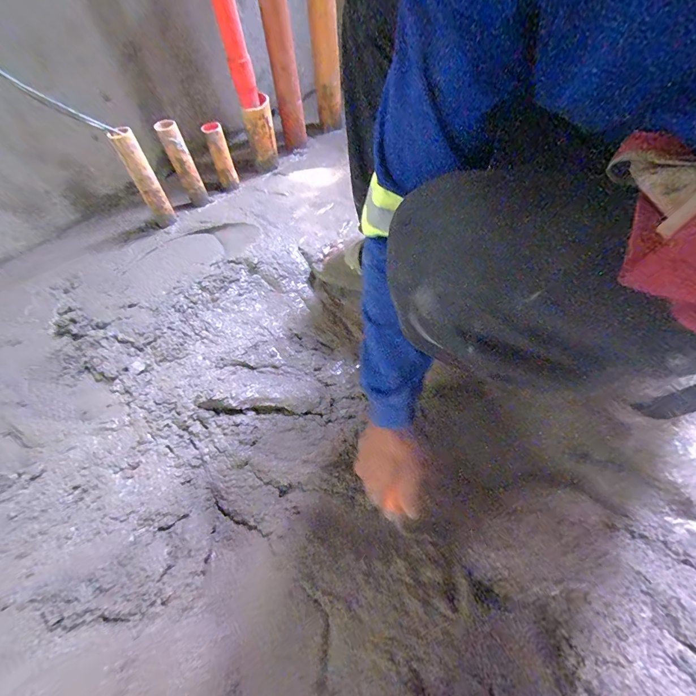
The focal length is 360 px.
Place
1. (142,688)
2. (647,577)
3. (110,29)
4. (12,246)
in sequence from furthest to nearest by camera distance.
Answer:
(12,246)
(110,29)
(647,577)
(142,688)

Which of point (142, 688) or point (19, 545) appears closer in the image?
point (142, 688)

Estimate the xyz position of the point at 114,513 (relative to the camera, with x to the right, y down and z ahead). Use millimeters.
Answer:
(-306, 216, 474)

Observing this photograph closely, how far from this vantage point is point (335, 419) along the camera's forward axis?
56.9 centimetres

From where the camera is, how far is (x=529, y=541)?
1.522 ft

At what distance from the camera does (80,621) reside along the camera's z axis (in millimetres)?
400

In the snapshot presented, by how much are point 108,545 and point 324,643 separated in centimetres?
28.7

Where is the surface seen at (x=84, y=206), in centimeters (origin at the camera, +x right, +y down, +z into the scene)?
(-56.2, -30.0, 77.2)

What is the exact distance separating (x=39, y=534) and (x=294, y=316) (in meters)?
0.46

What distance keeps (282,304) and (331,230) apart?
20.9cm

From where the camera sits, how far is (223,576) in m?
0.44

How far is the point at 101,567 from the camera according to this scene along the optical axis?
17.09 inches

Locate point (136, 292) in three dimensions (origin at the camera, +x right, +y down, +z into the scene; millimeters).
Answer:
(-388, -102, 666)

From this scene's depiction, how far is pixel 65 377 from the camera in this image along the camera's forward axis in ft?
1.95

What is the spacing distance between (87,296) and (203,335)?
234 mm

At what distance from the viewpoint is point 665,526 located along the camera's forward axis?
462 millimetres

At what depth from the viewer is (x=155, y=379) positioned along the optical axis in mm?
587

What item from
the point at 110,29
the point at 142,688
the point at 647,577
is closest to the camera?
the point at 142,688

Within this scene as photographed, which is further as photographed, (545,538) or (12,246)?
(12,246)

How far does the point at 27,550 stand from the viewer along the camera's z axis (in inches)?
17.66

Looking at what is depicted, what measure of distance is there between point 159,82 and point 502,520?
110.9 cm

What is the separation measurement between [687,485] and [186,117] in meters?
1.32
